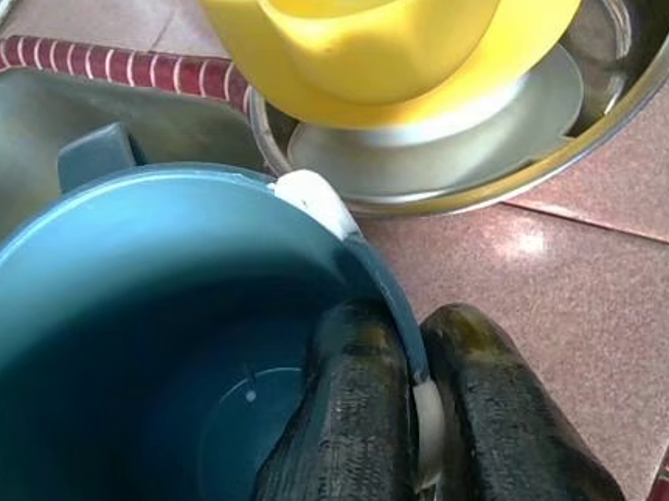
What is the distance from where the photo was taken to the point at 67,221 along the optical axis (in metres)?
0.082

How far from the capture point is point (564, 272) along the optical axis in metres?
0.171

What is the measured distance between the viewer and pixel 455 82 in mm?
149

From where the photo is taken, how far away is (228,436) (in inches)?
4.98

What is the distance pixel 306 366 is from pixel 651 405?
0.367ft

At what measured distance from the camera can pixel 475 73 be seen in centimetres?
14.8

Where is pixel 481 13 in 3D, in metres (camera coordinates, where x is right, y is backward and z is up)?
(0.030, -0.127, 0.048)

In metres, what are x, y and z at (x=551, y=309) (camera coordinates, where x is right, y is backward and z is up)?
(0.060, -0.168, -0.016)

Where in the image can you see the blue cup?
(92, 408)

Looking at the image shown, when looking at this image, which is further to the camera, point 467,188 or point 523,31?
point 467,188

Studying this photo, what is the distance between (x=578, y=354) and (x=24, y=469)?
0.424ft

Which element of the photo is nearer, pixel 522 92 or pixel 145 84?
pixel 522 92

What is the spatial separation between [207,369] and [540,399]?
0.082 m

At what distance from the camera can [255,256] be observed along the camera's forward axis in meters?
0.099

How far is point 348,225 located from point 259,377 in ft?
0.207

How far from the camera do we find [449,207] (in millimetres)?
167

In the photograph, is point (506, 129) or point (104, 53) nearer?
point (506, 129)

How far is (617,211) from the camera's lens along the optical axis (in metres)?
0.172
